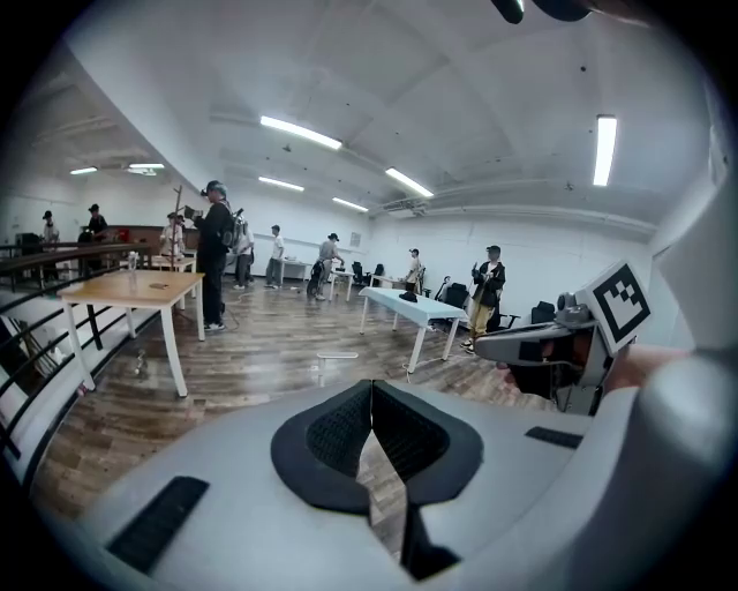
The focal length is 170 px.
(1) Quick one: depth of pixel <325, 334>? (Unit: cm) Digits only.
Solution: 246
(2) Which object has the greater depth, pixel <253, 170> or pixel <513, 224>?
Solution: pixel <253, 170>
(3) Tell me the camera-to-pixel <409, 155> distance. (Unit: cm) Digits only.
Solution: 309
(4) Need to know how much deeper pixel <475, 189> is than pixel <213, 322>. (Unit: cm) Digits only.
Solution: 162
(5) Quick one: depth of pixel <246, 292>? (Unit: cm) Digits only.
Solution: 349
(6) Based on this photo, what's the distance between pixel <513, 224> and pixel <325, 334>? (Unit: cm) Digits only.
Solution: 431
